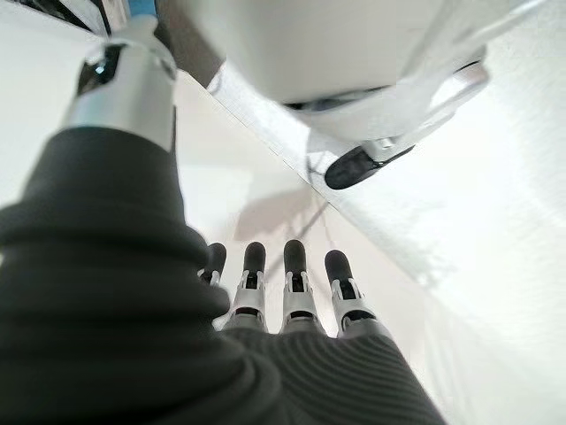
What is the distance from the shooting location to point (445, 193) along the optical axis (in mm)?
563

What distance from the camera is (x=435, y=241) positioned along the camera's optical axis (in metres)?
0.574

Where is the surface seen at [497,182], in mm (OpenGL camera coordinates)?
(433, 25, -533)

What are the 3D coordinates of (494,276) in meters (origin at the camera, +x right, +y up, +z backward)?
(0.439, -0.153, -0.547)

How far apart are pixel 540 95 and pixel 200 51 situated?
652 millimetres

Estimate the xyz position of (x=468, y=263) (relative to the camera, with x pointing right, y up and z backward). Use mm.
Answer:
(399, -132, -561)

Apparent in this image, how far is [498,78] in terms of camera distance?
1.692 feet

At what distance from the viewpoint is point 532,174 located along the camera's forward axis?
514 mm

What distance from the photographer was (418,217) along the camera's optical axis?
581 millimetres

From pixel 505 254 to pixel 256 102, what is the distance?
22.43 inches

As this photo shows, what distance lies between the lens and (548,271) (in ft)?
1.707

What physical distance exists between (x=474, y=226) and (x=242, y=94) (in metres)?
0.537

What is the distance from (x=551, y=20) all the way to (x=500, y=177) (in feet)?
0.887

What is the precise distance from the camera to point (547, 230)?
515 millimetres

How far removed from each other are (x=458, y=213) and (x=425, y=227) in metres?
0.063

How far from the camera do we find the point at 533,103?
1.648 ft

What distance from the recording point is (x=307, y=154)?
0.566m

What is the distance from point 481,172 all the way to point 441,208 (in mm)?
94
